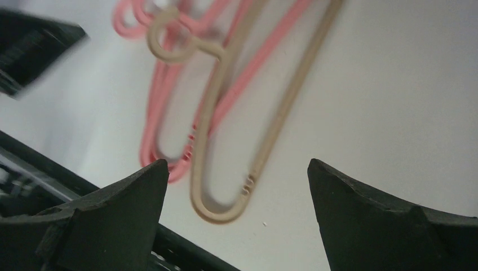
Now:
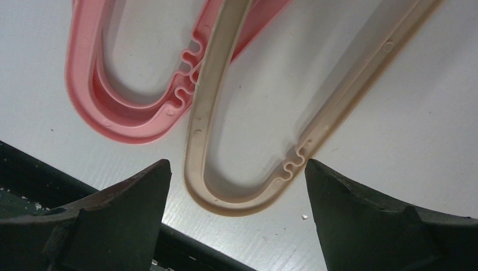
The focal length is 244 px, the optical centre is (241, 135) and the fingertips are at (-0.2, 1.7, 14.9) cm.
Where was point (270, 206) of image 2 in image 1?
[240, 217]
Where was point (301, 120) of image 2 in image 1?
[248, 160]
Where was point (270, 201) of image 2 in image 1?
[240, 213]
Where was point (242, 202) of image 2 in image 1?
[224, 215]
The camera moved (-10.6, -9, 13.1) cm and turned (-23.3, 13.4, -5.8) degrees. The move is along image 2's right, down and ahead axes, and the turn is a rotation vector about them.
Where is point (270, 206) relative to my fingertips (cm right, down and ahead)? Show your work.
Same point in image 1: (240, 217)
Lens distortion: small
With the camera's turn undone = (240, 217) rotated by (23.3, -13.4, 5.8) degrees = (179, 112)
Parallax in y = 112 − 206 = -94 px
Pixels from centre = 112 − 135 = -23 px
Depth = (focal length × move down − pixels from centre × move ahead) / parallax = (244 × (-9) − (-23) × 13.1) / (-94) = (-2196 − (-301.3)) / (-94) = -1894.7 / (-94) = 20.2 cm
Right of the camera = (x − centre x) × depth / focal length = (270 − 241) × 20.2 / 244 = 2.4 cm
Down from the camera = (y − centre y) × depth / focal length = (206 − 135) × 20.2 / 244 = 5.9 cm
From the fingertips = (right, down, depth) − fingertips = (2.4, 5.9, 20.2) − (-0.2, 1.7, 14.9) = (2.6, 4.2, 5.3) cm
Would the fingertips close on that exact spot? no
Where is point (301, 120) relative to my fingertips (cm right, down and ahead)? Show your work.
Same point in image 1: (248, 160)
Lens distortion: small
With the camera's turn undone = (248, 160) rotated by (23.3, -13.4, 5.8) degrees = (191, 55)
Parallax in x = 191 − 301 = -110 px
Pixels from centre = 191 − 241 = -50 px
Depth = (focal length × move right − pixels from centre × move ahead) / parallax = (244 × (-10.6) − (-50) × 13.1) / (-110) = (-2586.4 − (-655)) / (-110) = -1931.4 / (-110) = 17.6 cm
Right of the camera = (x − centre x) × depth / focal length = (301 − 241) × 17.6 / 244 = 4.3 cm
Down from the camera = (y − centre y) × depth / focal length = (120 − 135) × 17.6 / 244 = -1.1 cm
From the fingertips = (right, down, depth) − fingertips = (4.3, -1.1, 17.6) − (-0.2, 1.7, 14.9) = (4.5, -2.8, 2.7) cm
Would the fingertips close on that exact spot? no
